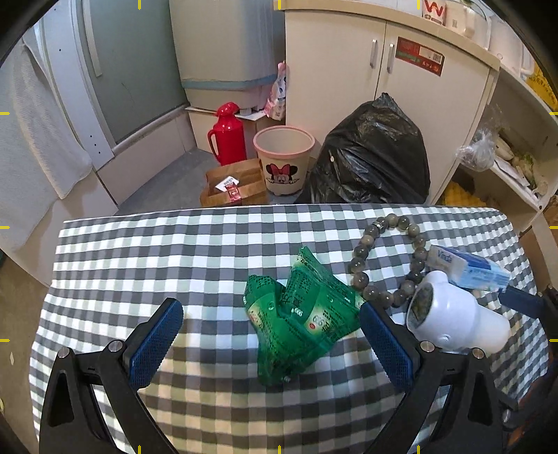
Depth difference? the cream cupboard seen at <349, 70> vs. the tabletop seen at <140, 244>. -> 0.35 m
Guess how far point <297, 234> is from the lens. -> 0.16 m
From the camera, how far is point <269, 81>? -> 0.70 m
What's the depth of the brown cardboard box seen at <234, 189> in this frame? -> 0.58 m
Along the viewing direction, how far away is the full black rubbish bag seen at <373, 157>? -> 0.55 m
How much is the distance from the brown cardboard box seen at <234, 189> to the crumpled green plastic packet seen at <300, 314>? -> 0.53 m
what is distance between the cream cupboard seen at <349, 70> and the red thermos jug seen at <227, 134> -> 0.50 m
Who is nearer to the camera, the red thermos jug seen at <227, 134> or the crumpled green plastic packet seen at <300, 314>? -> The crumpled green plastic packet
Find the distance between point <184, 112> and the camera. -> 0.96 m
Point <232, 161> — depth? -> 0.84 m
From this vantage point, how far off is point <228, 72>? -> 0.64 m
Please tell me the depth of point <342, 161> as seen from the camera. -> 0.60 m
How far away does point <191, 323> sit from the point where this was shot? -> 0.13 m
